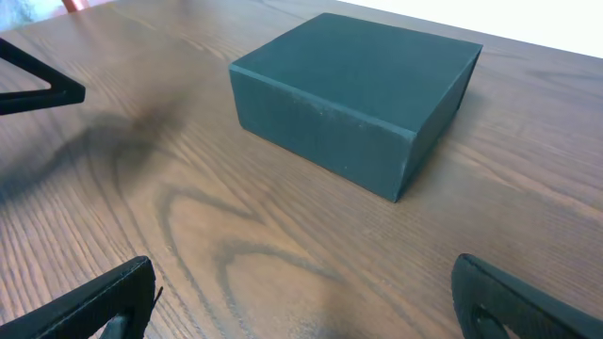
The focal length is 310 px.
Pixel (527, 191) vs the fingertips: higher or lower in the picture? higher
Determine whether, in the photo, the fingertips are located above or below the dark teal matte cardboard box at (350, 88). below
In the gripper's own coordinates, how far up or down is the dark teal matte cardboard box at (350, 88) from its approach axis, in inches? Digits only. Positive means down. -0.9
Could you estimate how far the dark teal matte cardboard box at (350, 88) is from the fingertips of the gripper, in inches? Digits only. 8.4
